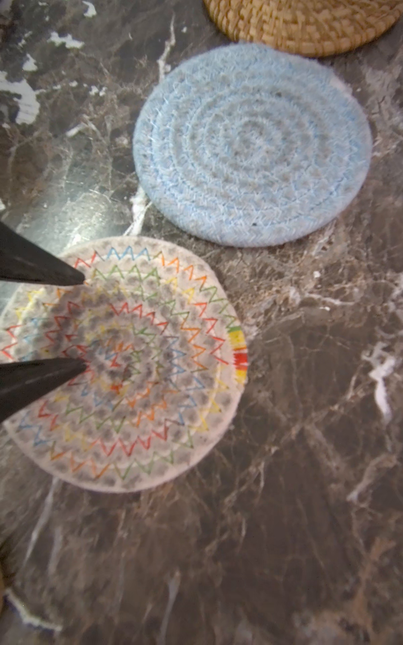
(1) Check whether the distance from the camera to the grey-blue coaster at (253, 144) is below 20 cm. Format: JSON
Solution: {"value": true}
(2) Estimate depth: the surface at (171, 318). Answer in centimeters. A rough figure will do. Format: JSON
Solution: {"value_cm": 10}
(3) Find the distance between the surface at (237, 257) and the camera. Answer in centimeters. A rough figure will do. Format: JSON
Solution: {"value_cm": 11}
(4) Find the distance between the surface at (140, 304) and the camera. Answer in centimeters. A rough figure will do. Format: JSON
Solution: {"value_cm": 10}
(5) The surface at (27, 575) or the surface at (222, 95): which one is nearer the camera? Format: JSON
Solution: {"value": "surface at (27, 575)"}
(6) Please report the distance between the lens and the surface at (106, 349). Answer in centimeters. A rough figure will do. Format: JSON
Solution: {"value_cm": 10}
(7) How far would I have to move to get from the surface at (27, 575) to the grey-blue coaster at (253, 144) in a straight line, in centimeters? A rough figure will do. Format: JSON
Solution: {"value_cm": 21}
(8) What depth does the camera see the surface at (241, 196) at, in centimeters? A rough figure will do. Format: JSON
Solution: {"value_cm": 10}
